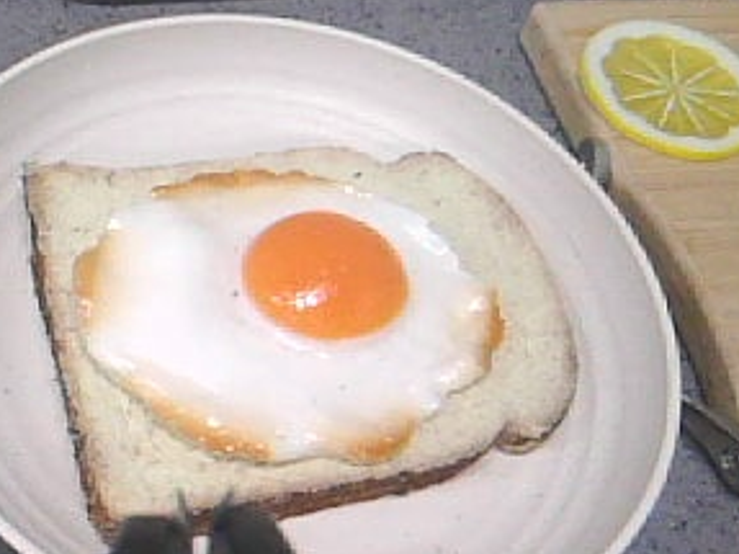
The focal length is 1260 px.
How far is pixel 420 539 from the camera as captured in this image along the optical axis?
0.996ft

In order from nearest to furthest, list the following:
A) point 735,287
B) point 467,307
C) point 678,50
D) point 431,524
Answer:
point 431,524
point 467,307
point 735,287
point 678,50

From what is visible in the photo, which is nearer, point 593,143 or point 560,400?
point 560,400

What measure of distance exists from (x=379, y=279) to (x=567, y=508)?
7.1 centimetres

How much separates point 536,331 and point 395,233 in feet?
0.145

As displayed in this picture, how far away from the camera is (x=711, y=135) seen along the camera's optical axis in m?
0.403

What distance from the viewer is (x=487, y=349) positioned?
0.323m

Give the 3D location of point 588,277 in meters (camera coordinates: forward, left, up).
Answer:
(0.354, -0.058, 0.000)

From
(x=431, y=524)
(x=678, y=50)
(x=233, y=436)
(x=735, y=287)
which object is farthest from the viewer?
(x=678, y=50)

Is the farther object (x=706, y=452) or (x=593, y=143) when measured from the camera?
(x=593, y=143)

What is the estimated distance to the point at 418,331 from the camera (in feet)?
1.041

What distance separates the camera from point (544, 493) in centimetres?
31.7

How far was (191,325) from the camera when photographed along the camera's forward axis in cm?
29.8

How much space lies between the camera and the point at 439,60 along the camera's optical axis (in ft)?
1.399

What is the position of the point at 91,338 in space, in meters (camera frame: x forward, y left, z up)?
(0.292, 0.065, -0.015)

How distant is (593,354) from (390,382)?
2.59 inches

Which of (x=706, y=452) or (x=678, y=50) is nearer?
(x=706, y=452)

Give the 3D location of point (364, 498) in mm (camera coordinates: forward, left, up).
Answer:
(302, 1, -53)

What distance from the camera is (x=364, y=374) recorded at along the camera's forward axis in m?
0.304

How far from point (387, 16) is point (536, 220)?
0.110 m

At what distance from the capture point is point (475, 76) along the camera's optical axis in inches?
16.72

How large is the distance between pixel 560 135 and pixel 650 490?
148 millimetres

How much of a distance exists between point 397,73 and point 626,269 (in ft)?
0.284
